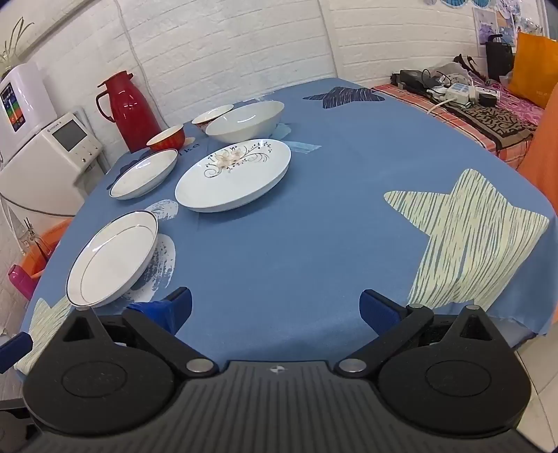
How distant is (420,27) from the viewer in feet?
2.362

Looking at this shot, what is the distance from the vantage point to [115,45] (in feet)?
2.004

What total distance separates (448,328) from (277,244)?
8.22 inches

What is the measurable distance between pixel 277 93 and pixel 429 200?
715mm

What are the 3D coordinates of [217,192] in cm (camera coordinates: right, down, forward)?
(-9.1, -5.0, 38.0)

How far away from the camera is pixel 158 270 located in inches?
11.43

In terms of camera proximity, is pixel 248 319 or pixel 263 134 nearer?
pixel 248 319

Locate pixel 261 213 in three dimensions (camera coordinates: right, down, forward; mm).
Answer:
(-21, -17, 318)

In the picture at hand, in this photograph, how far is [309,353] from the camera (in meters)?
0.179

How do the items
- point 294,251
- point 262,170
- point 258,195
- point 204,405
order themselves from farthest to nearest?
point 262,170 > point 258,195 > point 294,251 > point 204,405

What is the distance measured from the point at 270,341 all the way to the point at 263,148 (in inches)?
12.19

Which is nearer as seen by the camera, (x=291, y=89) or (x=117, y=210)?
(x=117, y=210)

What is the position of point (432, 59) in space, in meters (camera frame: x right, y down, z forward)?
(0.677, -0.733, 0.816)

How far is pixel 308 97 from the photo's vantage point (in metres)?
0.666

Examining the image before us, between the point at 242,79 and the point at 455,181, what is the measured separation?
790 millimetres

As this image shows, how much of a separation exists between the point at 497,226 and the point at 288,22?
0.883 m

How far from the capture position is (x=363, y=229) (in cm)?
25.4

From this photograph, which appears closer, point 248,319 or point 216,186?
point 248,319

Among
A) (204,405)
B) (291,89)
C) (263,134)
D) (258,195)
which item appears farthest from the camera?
(291,89)

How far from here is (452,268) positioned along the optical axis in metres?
0.187

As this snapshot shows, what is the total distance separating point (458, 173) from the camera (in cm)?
27.5

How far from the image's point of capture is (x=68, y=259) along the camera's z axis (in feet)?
1.256

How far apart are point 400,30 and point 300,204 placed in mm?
983
